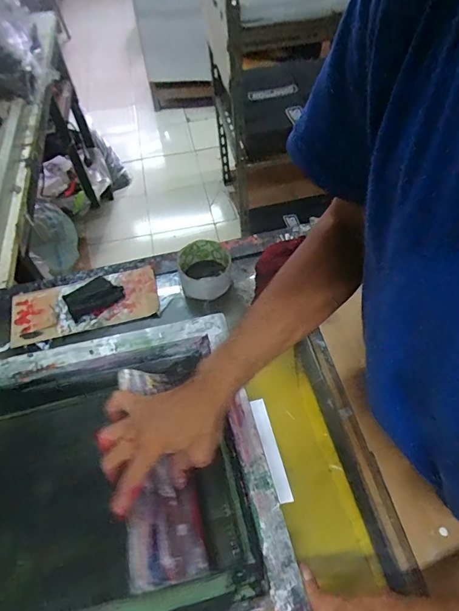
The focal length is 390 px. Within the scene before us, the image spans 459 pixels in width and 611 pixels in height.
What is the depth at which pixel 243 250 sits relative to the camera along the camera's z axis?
641mm

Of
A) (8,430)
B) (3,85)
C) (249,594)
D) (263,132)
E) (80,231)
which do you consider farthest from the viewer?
(80,231)

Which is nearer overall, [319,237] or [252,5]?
[319,237]

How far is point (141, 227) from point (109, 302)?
5.014ft

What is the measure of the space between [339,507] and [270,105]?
1.275 meters

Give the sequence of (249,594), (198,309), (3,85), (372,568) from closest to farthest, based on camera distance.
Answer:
(249,594) < (372,568) < (198,309) < (3,85)

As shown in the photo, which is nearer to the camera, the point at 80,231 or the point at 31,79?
the point at 31,79

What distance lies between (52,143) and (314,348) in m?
1.247

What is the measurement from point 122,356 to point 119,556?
0.223 m

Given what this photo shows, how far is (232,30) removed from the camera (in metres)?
1.020

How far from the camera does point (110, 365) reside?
1.709ft

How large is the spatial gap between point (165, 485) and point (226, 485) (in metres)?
0.074

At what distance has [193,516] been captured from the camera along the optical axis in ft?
1.341

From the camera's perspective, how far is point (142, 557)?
13.91 inches

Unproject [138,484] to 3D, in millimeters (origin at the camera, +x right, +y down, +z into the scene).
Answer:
(-86, 170, 372)

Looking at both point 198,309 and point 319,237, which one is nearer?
point 319,237

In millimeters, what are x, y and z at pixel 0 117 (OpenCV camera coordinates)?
(-519, -428, 891)

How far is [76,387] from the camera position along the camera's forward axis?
1.687 feet

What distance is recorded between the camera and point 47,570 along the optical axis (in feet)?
1.332

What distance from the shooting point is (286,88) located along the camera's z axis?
4.866 feet

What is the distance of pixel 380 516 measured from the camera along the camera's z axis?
0.429 meters

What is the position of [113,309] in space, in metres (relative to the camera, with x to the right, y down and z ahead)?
(-0.172, 0.006, 0.581)

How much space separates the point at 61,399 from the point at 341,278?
380mm
